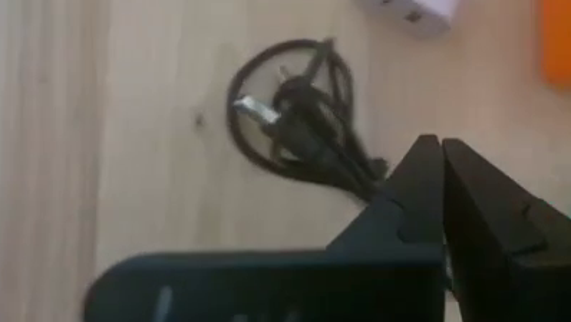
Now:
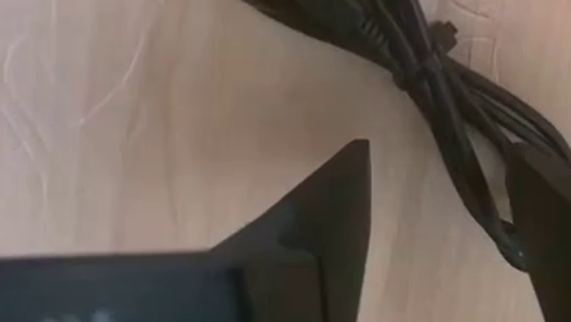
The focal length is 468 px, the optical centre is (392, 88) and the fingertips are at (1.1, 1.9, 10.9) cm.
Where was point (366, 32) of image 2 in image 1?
[340, 169]
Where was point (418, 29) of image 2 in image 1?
[367, 163]
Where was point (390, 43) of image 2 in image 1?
[353, 173]
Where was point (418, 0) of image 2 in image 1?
[364, 148]
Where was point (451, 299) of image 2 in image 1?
out of view
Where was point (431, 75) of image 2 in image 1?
[379, 189]
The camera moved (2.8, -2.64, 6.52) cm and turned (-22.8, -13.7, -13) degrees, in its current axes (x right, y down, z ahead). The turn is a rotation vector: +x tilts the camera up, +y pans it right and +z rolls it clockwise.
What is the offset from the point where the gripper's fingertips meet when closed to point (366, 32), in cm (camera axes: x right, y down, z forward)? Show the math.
Match in image 1: (340, 169)
Lens distortion: small
Corrected for the turn = (340, 169) rotated by (22.8, 13.7, 13) degrees = (458, -20)
Shift in x = 458 - 366 = 92 px
Pixels from centre = 458 - 392 = 66 px
Depth = (focal length × move right - pixels from centre × move ahead) / shift = (468 × 2.8 - 66 × 6.52) / 92 = (1310.4 - 430.32) / 92 = 880.08 / 92 = 9.6 cm
Right of the camera = (x - centre x) × depth / focal length = (366 - 392) × 9.6 / 468 = -0.5 cm
Down from the camera = (y - centre y) × depth / focal length = (32 - 88) × 9.6 / 468 = -1.1 cm
From the fingertips = (right, down, depth) - fingertips = (-0.5, -1.1, 9.6) - (1.1, 1.9, 10.9) = (-1.6, -3.0, -1.3) cm
Is that point where the fingertips would close? no
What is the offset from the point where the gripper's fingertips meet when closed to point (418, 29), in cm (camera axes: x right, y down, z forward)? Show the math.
Match in image 1: (367, 163)
Lens distortion: small
Corrected for the turn = (367, 163) rotated by (22.8, 13.7, 13) degrees = (486, -20)
Shift in x = 486 - 418 = 68 px
Pixels from centre = 486 - 392 = 94 px
Depth = (focal length × move right - pixels from centre × move ahead) / shift = (468 × 2.8 - 94 × 6.52) / 68 = (1310.4 - 612.88) / 68 = 697.52 / 68 = 10.3 cm
Right of the camera = (x - centre x) × depth / focal length = (418 - 392) × 10.3 / 468 = 0.6 cm
Down from the camera = (y - centre y) × depth / focal length = (29 - 88) × 10.3 / 468 = -1.3 cm
From the fingertips = (right, down, depth) - fingertips = (0.6, -1.3, 10.3) - (1.1, 1.9, 10.9) = (-0.5, -3.2, -0.6) cm
Is that point where the fingertips would close? no
